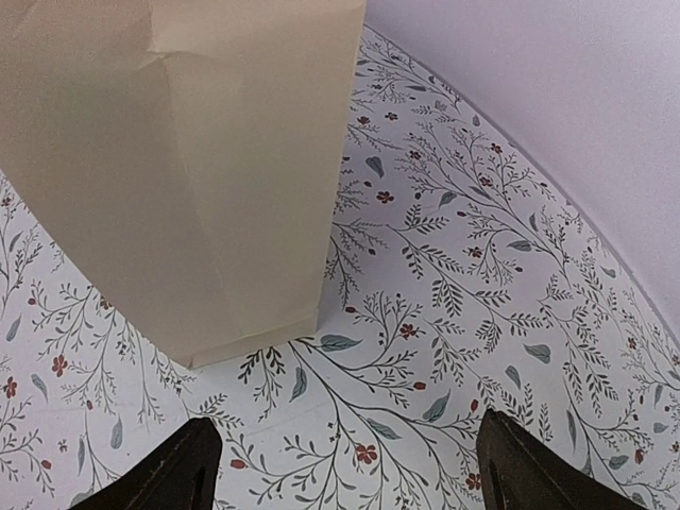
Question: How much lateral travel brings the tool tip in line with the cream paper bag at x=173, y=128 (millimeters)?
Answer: Left 49 millimeters.

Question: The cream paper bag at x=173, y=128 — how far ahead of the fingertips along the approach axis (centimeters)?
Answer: About 3.6 centimeters.

